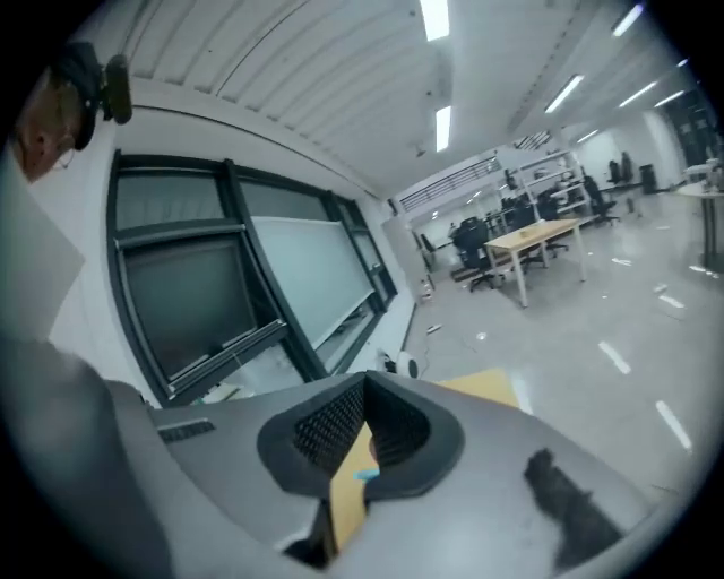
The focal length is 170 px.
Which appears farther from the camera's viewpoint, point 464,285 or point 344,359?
point 464,285

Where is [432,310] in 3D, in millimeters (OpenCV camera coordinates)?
(1277, 387, 3096)

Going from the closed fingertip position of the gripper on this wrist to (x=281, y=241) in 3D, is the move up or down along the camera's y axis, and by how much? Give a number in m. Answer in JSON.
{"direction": "up", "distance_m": 0.552}

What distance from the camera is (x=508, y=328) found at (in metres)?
1.570

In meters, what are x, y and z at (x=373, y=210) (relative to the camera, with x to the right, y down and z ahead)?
(0.194, -1.800, 3.662)

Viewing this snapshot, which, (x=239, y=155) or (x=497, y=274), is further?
(x=497, y=274)

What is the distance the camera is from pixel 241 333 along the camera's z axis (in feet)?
3.880

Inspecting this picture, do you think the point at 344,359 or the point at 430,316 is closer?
the point at 344,359

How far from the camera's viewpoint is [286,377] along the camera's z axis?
4.545 feet

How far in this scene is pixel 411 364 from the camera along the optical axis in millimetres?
1423

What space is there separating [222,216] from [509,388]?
200.1cm

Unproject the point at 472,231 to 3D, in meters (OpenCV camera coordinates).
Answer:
(1.738, -0.957, 2.429)

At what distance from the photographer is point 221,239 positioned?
1.043m

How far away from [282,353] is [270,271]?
0.718 meters

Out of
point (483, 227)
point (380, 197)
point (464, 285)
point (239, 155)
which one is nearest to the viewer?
point (239, 155)

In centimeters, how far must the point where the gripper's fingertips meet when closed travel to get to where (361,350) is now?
201.7

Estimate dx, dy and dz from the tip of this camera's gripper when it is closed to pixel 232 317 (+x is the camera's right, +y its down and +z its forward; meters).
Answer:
(-1.032, 0.160, 1.023)

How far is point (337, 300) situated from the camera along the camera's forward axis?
6.813 ft

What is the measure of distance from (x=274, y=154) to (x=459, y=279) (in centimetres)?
413.5

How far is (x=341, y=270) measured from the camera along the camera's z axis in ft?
7.774

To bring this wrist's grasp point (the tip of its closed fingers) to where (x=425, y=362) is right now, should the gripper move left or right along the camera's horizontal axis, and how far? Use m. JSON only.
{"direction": "right", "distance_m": 0.716}

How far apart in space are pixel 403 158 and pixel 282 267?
3372 millimetres

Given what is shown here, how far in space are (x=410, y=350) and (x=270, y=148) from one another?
9.802ft

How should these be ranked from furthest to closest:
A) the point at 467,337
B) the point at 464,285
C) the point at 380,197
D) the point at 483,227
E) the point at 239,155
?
the point at 380,197
the point at 464,285
the point at 483,227
the point at 467,337
the point at 239,155

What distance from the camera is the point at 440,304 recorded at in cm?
313.5

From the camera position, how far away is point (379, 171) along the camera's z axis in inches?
129.03

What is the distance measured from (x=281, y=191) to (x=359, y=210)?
6.904 ft
